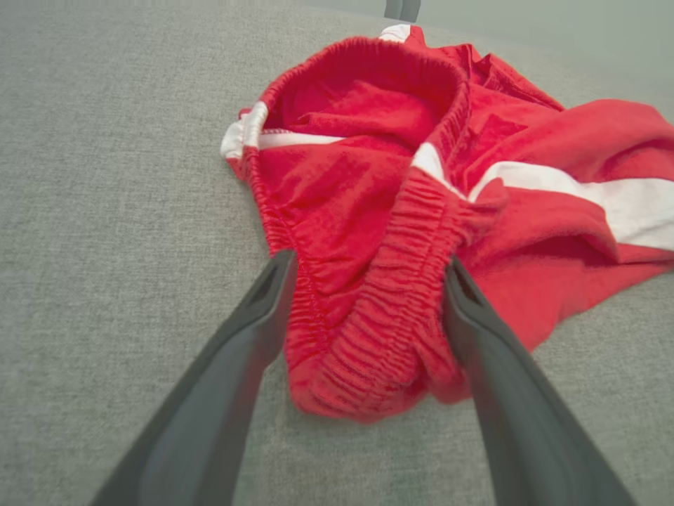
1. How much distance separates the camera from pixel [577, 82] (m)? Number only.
0.313
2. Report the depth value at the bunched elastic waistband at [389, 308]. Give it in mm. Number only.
98
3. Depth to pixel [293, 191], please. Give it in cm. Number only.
15.8
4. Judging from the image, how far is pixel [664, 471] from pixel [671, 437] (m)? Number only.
0.016
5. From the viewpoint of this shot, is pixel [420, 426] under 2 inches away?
no
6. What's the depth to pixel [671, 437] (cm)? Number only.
13.7
